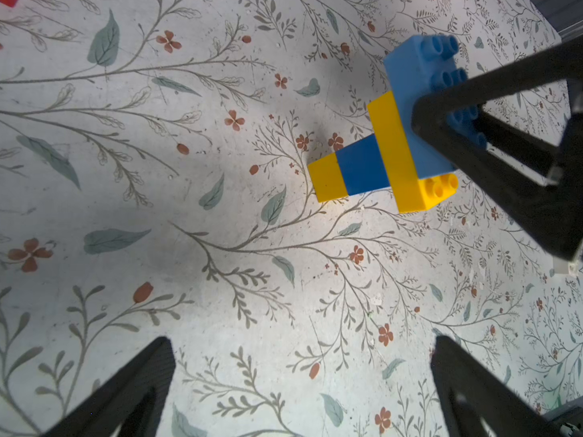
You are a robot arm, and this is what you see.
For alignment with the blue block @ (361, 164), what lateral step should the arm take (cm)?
4.0 cm right to line up with the blue block @ (361, 164).

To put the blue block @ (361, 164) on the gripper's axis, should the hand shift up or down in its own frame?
In the gripper's own frame, the vertical direction toward the blue block @ (361, 164) is up.

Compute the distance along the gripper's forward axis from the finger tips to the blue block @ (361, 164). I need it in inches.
It's 4.1 in.

